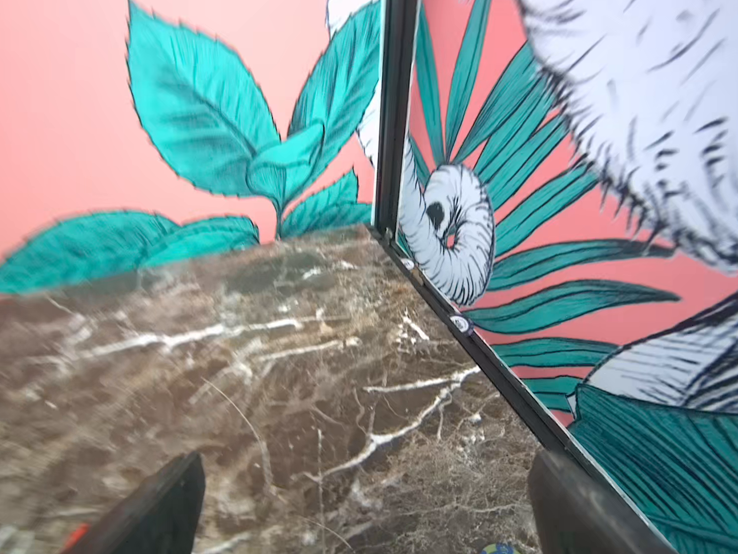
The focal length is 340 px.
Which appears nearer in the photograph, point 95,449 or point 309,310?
point 95,449

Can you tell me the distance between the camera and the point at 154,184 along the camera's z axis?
1.372 ft

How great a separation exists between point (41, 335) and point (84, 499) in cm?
20.0

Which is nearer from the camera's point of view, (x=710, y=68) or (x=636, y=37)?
(x=710, y=68)

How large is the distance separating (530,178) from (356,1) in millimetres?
293

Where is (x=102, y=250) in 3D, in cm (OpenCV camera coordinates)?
(-34.4, -3.2, 42.8)

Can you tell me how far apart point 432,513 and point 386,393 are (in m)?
0.10

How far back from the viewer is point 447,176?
0.43 meters

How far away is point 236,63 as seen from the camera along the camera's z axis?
0.39 meters

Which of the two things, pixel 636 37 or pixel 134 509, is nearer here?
pixel 134 509

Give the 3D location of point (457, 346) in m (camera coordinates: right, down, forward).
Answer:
(0.093, 0.068, 0.359)

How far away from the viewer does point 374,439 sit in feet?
0.92

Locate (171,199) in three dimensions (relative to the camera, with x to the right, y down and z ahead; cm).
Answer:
(-25.8, -9.4, 43.4)

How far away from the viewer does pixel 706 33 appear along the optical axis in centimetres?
18.8

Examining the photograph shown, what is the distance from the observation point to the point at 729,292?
0.667 feet

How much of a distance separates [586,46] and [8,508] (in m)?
0.51

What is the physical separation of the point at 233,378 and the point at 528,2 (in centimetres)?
39.6

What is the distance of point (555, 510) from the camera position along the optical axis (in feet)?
0.27

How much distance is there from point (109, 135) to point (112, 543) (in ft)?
1.44

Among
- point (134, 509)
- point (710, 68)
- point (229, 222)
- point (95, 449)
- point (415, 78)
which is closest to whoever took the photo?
point (134, 509)

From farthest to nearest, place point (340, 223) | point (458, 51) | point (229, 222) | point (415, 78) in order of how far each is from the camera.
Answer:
point (340, 223), point (229, 222), point (415, 78), point (458, 51)

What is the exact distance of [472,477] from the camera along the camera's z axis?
0.856 feet

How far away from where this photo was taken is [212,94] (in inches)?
15.56
